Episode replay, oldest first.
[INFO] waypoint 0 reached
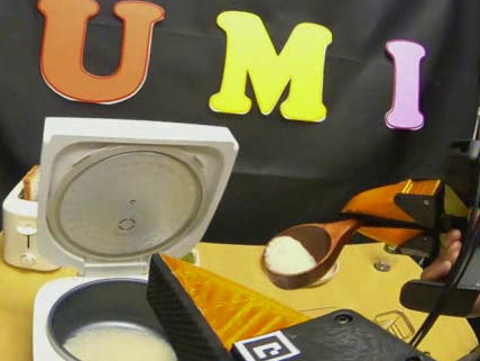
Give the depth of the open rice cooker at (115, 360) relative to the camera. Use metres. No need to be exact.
Around 0.41 metres.

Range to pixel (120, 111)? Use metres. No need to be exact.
Approximately 0.81 metres.

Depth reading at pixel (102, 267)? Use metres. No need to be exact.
Estimated at 0.45 metres.

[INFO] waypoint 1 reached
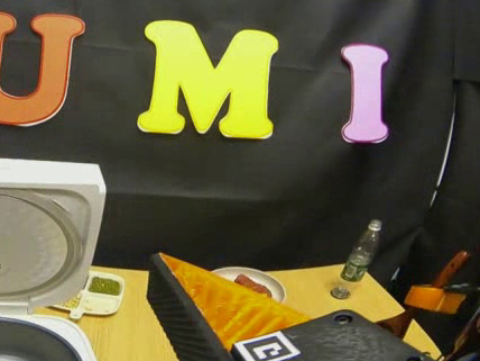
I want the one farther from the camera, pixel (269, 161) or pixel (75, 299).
Pixel (269, 161) is farther.

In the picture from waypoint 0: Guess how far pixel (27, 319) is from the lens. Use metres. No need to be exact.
Pixel (27, 319) sits about 0.47 metres away.

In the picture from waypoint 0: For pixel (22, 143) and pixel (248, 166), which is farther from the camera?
Pixel (248, 166) lies farther out.

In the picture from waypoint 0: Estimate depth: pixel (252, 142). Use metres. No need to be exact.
0.93 metres or so.

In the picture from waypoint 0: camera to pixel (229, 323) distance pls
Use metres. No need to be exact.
Pixel (229, 323) sits about 0.11 metres away.

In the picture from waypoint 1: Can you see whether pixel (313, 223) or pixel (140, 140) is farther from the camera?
Pixel (313, 223), by depth.

